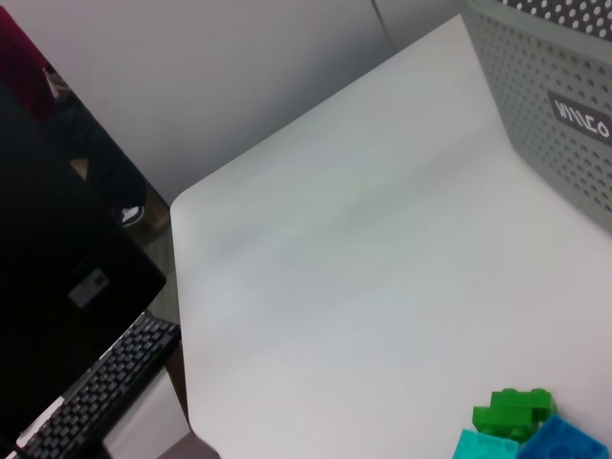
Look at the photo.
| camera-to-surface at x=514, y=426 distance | 304 mm. |
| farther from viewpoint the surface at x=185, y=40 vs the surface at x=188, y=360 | The surface at x=185, y=40. |
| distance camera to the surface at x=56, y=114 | 2092 mm. |
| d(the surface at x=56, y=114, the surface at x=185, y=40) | 1572 mm. |
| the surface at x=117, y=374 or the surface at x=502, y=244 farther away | The surface at x=117, y=374. |
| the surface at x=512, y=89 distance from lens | 381 mm. |
